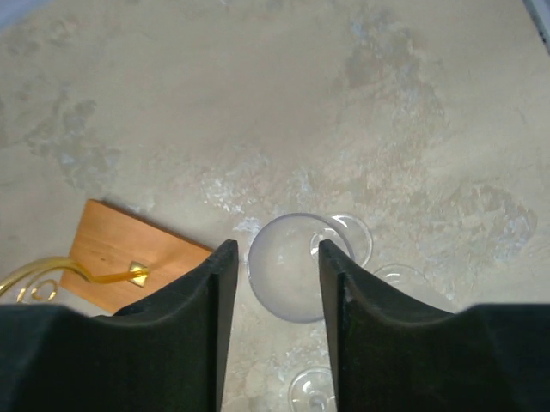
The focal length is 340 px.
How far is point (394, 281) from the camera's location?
34.8cm

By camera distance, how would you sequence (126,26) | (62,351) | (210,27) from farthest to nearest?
(126,26)
(210,27)
(62,351)

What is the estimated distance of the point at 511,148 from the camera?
12.83 inches

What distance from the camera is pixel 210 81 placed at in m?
0.413

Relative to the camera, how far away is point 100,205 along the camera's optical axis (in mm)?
420

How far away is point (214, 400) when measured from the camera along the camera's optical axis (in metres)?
0.091

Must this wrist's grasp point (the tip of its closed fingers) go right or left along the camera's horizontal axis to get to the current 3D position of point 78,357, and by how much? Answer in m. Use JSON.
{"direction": "left", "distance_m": 0.021}

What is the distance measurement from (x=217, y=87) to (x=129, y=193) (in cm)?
17.7

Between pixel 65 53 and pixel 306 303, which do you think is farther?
pixel 65 53

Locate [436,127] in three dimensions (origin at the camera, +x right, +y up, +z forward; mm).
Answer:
(160, 85, 344)

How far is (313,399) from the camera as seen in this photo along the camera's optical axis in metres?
0.361

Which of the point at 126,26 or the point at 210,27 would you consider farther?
the point at 126,26

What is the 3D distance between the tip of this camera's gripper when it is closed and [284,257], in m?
0.229

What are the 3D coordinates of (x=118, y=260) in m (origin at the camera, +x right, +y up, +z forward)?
(-0.199, -0.061, 0.410)

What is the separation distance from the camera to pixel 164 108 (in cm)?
42.8

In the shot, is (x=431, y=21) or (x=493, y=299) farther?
(x=431, y=21)

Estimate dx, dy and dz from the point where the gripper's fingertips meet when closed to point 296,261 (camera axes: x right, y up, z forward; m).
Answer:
(0.019, -0.040, 0.222)

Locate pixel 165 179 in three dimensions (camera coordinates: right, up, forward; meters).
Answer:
(-0.144, 0.039, 0.422)

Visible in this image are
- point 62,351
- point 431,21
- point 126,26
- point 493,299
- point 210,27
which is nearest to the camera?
point 62,351

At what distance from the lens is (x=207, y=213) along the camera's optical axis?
405mm

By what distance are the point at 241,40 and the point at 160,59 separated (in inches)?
4.41

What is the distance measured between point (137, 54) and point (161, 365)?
0.482m

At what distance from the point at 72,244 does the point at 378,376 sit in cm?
46.4

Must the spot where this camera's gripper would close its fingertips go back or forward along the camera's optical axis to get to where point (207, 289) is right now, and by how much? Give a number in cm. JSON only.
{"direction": "back", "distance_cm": 5.9}

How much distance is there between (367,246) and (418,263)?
0.053 m

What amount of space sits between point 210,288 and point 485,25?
394 mm

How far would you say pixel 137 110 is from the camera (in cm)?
43.8
